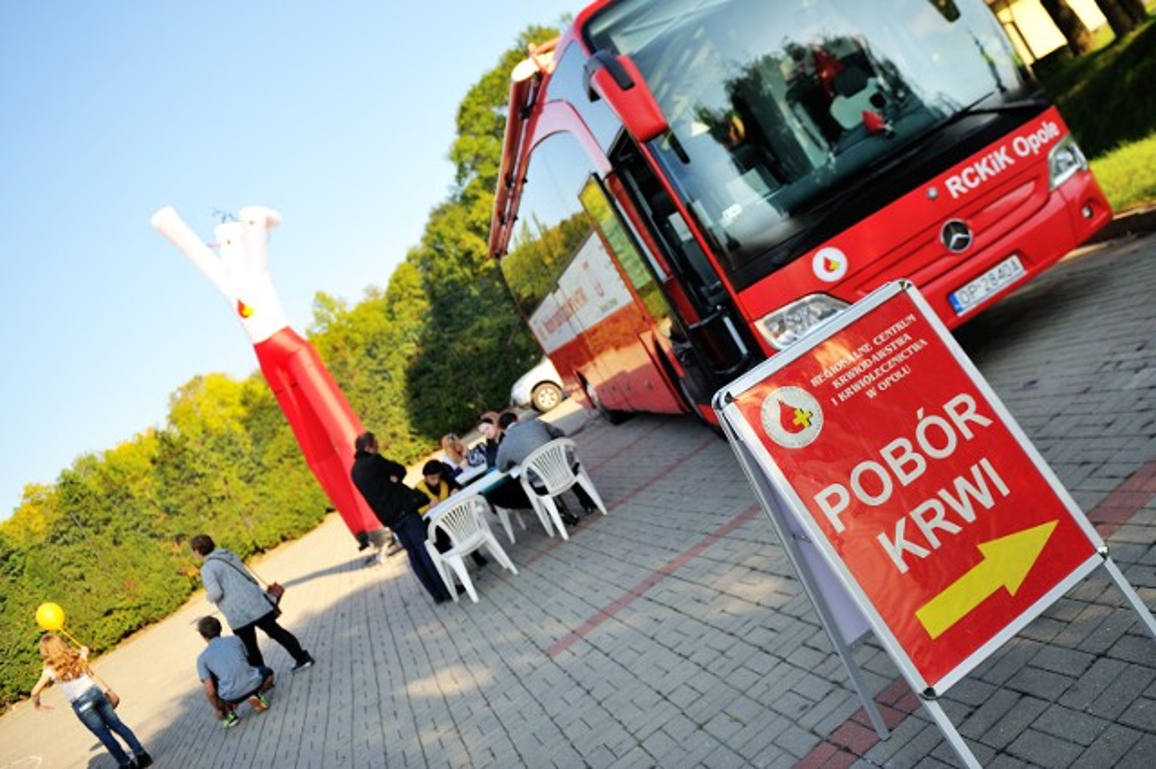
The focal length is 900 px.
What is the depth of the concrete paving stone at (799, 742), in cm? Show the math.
Opposite edges: (784, 759), (815, 730)
Actual size ~ 18.3 cm
Apparent size = sqrt((815 - 784)**2 + (759 - 730)**2) = 42 px
Depth = focal length * actual size / apparent size = 900 * 18.3 / 42 = 392.1 cm
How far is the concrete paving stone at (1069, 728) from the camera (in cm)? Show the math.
Opposite edges: (1030, 724), (1105, 730)
Actual size ~ 26.9 cm
Apparent size = sqrt((1105 - 1030)**2 + (730 - 724)**2) = 75 px
Depth = focal length * actual size / apparent size = 900 * 26.9 / 75 = 322.8 cm
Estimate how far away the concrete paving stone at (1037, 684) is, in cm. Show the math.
Opposite edges: (1011, 679), (1069, 689)
Actual size ~ 23.5 cm
Apparent size = sqrt((1069 - 1011)**2 + (689 - 679)**2) = 59 px
Depth = focal length * actual size / apparent size = 900 * 23.5 / 59 = 358.5 cm
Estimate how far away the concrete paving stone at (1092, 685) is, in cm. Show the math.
Opposite edges: (1057, 700), (1124, 700)
Actual size ~ 25.5 cm
Apparent size = 1124 - 1057 = 67 px
Depth = focal length * actual size / apparent size = 900 * 25.5 / 67 = 342.5 cm
